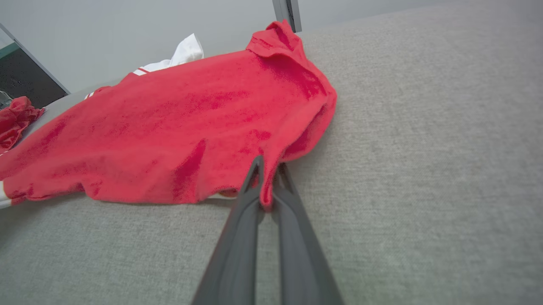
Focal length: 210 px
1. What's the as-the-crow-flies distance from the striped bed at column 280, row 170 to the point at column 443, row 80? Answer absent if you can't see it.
absent
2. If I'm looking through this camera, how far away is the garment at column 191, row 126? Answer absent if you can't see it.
18.4 centimetres
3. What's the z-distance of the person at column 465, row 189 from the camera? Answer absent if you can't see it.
absent
